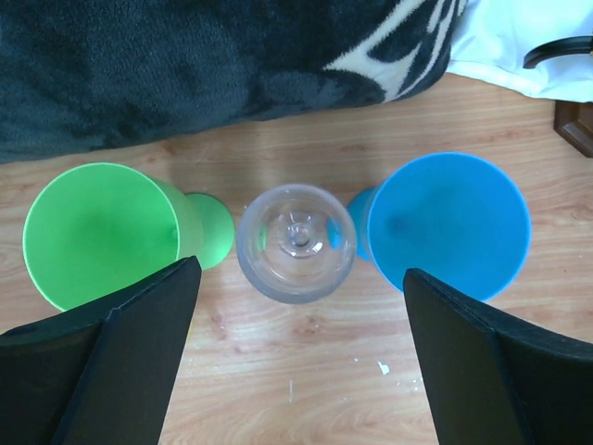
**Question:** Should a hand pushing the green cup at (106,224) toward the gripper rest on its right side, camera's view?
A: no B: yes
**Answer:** A

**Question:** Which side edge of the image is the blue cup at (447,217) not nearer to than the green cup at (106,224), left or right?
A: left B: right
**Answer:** A

